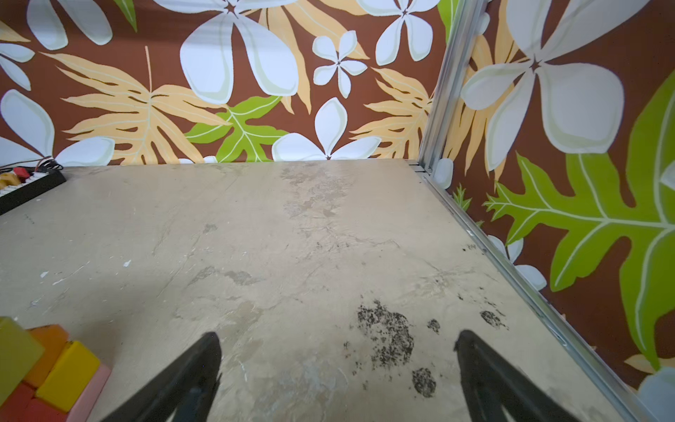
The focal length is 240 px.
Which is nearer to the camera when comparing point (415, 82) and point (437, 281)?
point (437, 281)

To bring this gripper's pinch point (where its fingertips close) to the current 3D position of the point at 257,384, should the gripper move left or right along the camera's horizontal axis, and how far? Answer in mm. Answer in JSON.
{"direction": "left", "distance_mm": 58}

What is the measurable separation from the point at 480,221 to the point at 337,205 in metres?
0.258

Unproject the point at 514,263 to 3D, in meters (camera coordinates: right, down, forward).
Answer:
(0.263, 0.074, 0.351)

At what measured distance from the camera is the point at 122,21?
34.3cm

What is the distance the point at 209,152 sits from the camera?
0.465m

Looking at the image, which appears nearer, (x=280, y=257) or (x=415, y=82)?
(x=280, y=257)

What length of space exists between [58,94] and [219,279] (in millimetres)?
424

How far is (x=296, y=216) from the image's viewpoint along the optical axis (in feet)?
1.084

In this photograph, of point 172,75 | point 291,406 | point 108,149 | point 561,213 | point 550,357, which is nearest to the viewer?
point 291,406

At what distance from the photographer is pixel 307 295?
23.6 cm

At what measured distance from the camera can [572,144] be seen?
10.43 inches

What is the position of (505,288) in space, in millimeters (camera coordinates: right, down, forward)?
(181, 79, 255)

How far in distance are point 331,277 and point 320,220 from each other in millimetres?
93

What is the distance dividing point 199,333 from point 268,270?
7.9cm

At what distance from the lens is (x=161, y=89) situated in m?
0.396

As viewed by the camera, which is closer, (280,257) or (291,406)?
(291,406)

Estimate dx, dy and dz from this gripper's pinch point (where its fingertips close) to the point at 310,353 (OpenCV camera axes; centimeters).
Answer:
(-2.0, 6.0, 10.1)

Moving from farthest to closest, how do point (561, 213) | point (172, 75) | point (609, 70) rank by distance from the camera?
point (172, 75), point (561, 213), point (609, 70)

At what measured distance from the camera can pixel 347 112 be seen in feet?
1.525

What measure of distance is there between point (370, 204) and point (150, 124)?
16.20 inches

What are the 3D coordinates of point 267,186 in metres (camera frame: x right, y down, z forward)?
(-0.114, -0.035, 0.386)

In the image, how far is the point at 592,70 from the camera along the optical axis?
24.2 centimetres

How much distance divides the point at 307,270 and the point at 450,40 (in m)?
0.442

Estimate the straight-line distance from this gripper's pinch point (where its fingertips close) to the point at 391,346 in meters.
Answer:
0.132

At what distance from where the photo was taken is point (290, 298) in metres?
0.232

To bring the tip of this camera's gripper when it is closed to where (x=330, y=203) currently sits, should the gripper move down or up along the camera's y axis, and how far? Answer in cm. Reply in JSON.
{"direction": "up", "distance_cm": 6.0}
